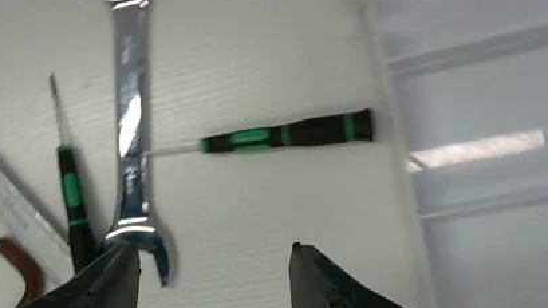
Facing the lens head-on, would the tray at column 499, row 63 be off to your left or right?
left
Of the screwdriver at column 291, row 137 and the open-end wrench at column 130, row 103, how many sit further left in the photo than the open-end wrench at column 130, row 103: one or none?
none
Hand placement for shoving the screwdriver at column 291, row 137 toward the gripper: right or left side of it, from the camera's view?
right
